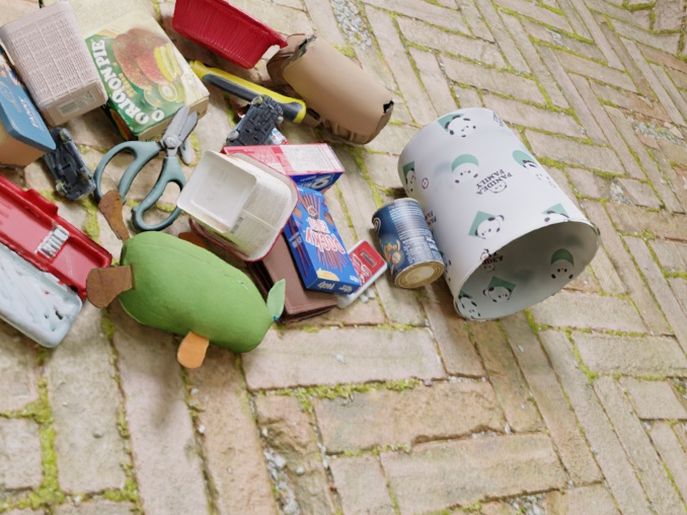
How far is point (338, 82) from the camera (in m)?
1.365
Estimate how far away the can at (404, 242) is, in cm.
133.0
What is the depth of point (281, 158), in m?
1.250
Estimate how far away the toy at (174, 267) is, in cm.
101.9
